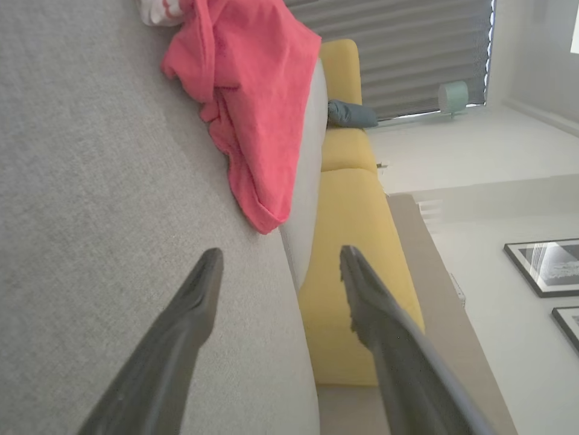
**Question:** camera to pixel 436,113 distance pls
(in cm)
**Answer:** From the viewpoint of this photo, pixel 436,113 is 350.2 cm away.

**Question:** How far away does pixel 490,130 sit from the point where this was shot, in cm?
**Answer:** Pixel 490,130 appears at a camera distance of 274.0 cm.

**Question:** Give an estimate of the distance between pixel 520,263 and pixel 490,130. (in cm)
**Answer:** Going straight from pixel 520,263 to pixel 490,130 covers 165.1 cm.

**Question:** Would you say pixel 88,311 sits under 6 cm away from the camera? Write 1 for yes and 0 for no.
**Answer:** 0

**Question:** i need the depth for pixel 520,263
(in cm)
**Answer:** Pixel 520,263 sits 160.5 cm from the camera.

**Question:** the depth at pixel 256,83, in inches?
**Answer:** From the lens, pixel 256,83 is about 8.5 in away.

